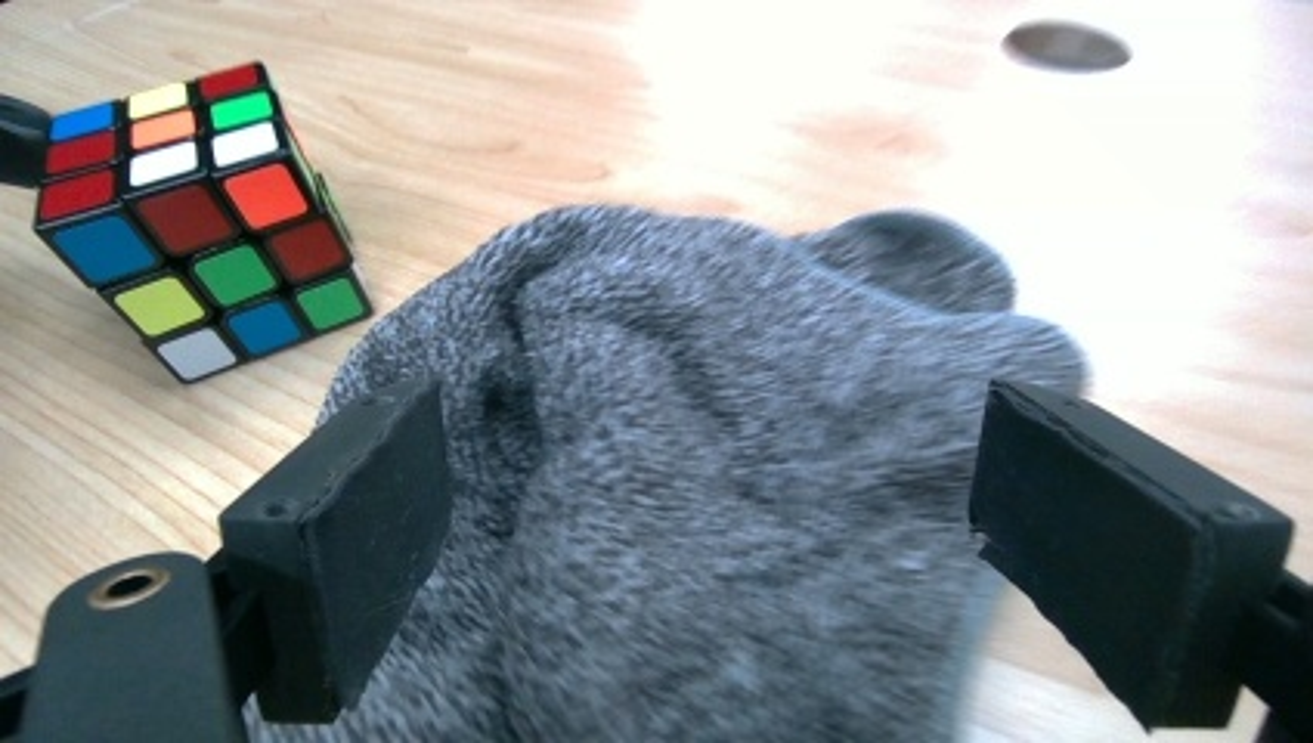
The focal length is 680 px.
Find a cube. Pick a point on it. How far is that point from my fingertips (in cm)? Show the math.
Where the fingertips would meet: at (708, 410), depth ~ 11.2 cm
Cube: at (190, 221), depth ~ 16.0 cm
Ahead = object depth - fingertip depth = 16.0 - 11.2 = 4.8 cm
Right of the fingertips ~ -12.0 cm
Down from the fingertips ~ -4.3 cm
Total distance = sqrt(ahead**2 + right**2 + down**2) = sqrt(4.8**2 + (-12.0)**2 + (-4.3)**2) = 13.6 cm
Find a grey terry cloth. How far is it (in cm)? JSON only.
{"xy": [713, 376], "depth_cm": 15.5}
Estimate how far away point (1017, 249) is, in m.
0.205
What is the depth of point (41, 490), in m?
0.169
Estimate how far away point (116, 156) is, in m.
0.162
